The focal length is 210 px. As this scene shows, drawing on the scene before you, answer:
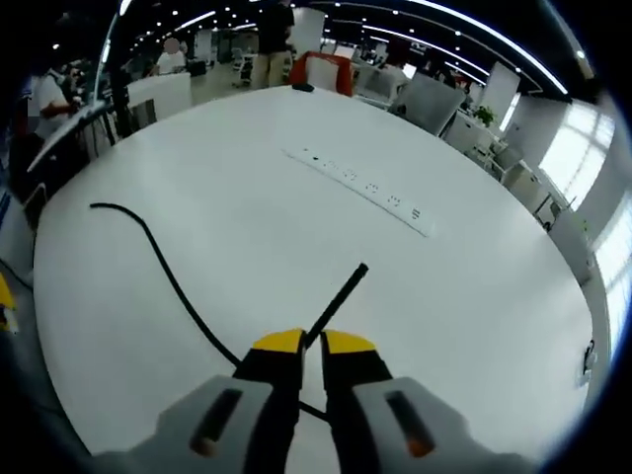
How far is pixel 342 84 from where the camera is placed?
5.501 ft

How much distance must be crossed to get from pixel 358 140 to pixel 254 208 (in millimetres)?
322

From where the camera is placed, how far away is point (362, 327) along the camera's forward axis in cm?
19.0

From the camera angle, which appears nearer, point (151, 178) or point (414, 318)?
point (414, 318)

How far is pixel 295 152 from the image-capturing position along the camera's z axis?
365 mm

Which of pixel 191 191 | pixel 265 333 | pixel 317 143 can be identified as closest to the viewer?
pixel 265 333

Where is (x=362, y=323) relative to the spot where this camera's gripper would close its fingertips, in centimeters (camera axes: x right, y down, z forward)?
(4.3, 2.3, 6.7)

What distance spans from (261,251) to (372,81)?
2269mm

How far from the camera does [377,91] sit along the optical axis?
169.2 cm

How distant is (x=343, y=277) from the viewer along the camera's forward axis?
0.222 m

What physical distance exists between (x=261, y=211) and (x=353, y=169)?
191 mm

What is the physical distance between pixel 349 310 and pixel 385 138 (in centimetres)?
47.6

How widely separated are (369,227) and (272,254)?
13.4 cm

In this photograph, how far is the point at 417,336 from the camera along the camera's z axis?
0.620 feet

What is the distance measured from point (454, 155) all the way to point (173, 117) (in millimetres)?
941

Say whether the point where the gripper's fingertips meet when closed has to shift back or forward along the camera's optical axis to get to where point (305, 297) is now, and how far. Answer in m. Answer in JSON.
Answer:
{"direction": "forward", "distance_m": 0.076}

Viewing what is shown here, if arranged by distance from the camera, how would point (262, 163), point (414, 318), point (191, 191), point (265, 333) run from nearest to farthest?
point (265, 333) < point (414, 318) < point (191, 191) < point (262, 163)

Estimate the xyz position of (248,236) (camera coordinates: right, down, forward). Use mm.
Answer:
(-79, -3, 234)

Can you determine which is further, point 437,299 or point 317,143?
point 317,143

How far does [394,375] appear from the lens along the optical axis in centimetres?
16.1

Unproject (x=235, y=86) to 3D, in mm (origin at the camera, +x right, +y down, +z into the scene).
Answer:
(-1598, -3025, 3090)

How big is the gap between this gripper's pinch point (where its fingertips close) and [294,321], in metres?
0.066

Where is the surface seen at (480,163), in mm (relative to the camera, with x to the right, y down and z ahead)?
(1851, -850, 1690)

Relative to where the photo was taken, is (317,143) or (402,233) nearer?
(402,233)

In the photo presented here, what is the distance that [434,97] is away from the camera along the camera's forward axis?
837mm

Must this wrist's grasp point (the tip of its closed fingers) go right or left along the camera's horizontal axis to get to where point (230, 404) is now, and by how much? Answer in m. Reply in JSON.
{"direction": "left", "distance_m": 0.029}

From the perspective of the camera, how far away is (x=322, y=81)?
1.606 metres
